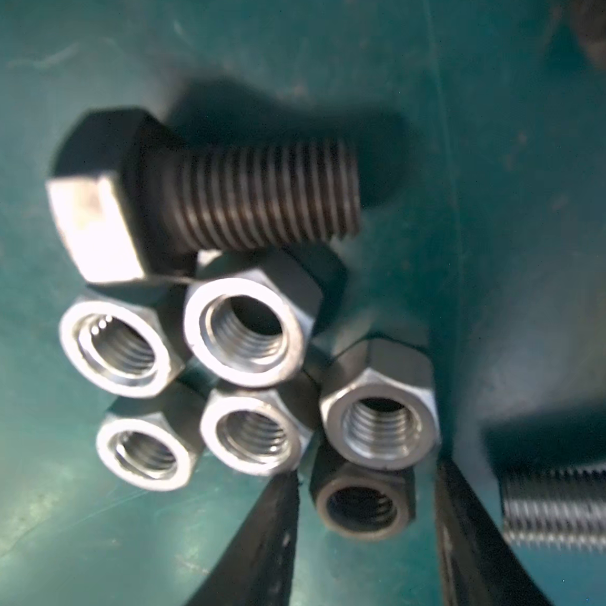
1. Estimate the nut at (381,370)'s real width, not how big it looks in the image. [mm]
That'd be about 23 millimeters.
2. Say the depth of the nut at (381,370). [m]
Approximately 0.069 meters.
